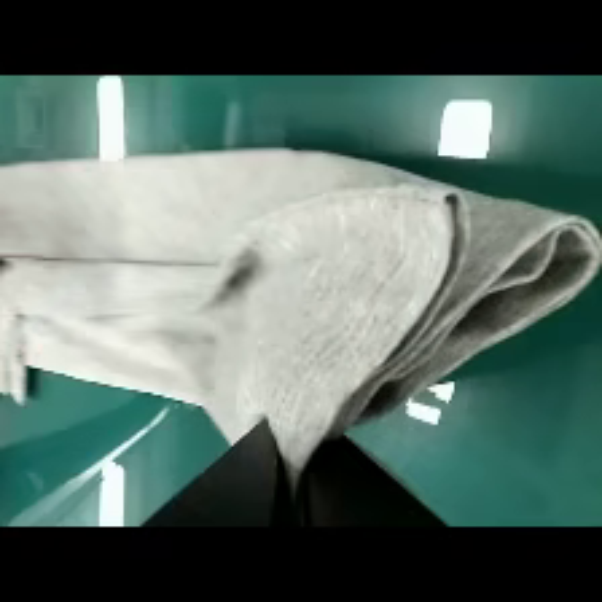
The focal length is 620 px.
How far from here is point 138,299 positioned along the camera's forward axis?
297 mm

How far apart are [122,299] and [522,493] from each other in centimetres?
19.9

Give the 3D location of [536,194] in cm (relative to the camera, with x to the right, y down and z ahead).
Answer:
(10.1, -5.1, 22.6)

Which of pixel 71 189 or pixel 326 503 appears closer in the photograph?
pixel 326 503

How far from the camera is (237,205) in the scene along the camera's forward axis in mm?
265

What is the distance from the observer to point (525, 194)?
22.8cm

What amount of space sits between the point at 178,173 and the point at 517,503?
0.665ft

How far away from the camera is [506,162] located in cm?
22.9

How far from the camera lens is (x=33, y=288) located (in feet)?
1.065

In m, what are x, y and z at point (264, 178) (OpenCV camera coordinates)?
(0.001, -0.065, 0.256)

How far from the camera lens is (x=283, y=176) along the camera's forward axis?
9.88 inches

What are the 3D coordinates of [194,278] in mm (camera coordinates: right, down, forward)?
(-30, -26, 281)

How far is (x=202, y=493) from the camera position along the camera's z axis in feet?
0.379

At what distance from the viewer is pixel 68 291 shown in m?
0.314

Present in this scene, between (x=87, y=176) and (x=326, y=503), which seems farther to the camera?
(x=87, y=176)

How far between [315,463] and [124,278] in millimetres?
193

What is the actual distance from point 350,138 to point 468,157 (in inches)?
1.96

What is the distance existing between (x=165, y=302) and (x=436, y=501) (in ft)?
0.502

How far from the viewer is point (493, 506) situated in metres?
0.261

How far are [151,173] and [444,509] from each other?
0.659 feet
